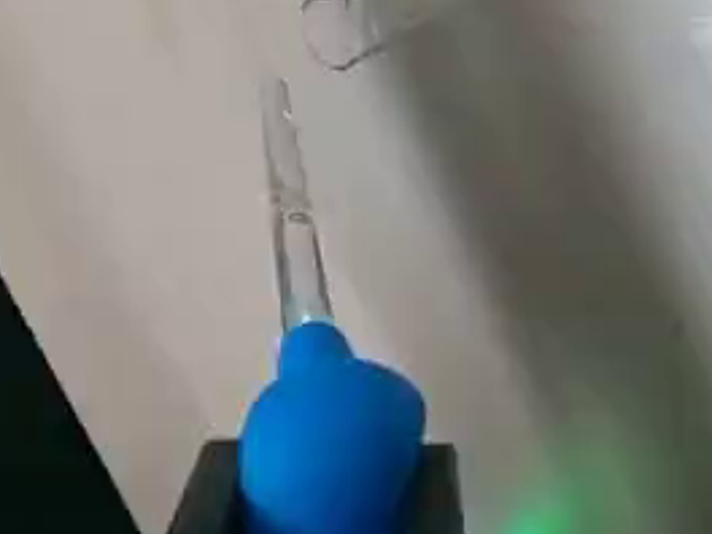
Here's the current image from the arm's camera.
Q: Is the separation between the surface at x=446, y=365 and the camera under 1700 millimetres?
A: yes
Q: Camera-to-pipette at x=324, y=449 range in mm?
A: 140 millimetres
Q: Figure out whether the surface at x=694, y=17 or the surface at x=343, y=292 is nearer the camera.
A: the surface at x=694, y=17
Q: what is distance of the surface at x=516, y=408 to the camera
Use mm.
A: 825 millimetres
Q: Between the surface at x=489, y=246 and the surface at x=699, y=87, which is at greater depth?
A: the surface at x=489, y=246
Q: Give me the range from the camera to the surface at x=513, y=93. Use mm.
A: 655 millimetres
